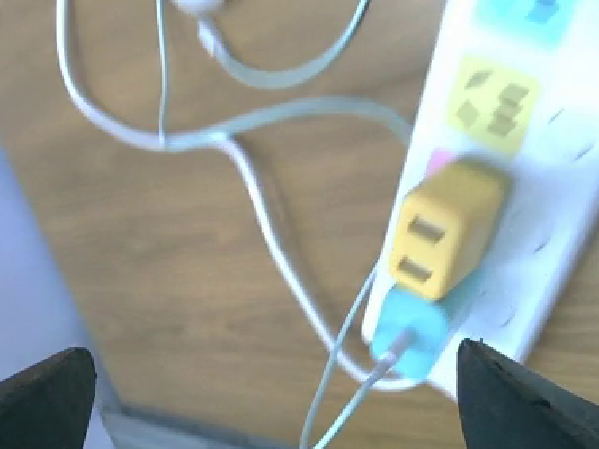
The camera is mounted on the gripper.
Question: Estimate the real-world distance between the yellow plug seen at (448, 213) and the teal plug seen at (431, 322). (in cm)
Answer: It comes to 4.5cm.

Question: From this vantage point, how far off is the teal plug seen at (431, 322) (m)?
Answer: Looks like 0.231m.

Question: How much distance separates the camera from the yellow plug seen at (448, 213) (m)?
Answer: The yellow plug seen at (448, 213) sits about 0.206m away.

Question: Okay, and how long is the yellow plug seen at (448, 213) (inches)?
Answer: I'd guess 2.1in.

